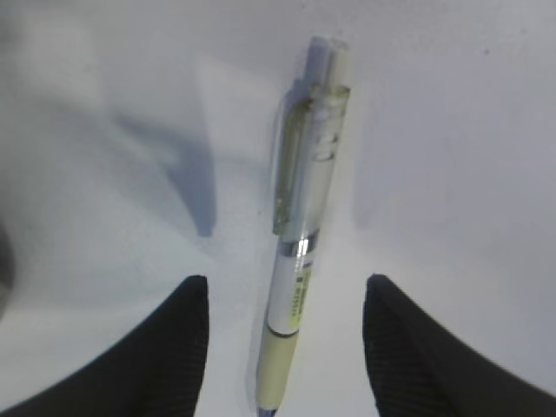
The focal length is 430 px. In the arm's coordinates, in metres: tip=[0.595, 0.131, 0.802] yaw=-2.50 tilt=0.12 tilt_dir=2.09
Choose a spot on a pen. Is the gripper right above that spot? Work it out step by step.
Pen: pixel (315, 117)
Where the gripper would land: (286, 274)
Error right in the picture ≈ 0.006 m
Error up in the picture ≈ 0.050 m
Picture right, in the arm's axes = (cos(yaw), sin(yaw)) = (cos(-2.50), sin(-2.50)) = (-0.801, -0.598)
Picture up, in the arm's axes = (-sin(yaw), cos(yaw)) = (0.598, -0.801)
Move = error right * picture right + error up * picture up = 0.006 * (-0.801, -0.598) + 0.050 * (0.598, -0.801) = (0.025, -0.044) m
Goal = tip + move = (0.595, 0.131) + (0.025, -0.044) = (0.620, 0.087) m
Distance to move = sqrt(0.025^2 + (-0.044)^2) = 0.051 m
Lined up (within 0.02 m)? 0.051 >= 0.02, so no
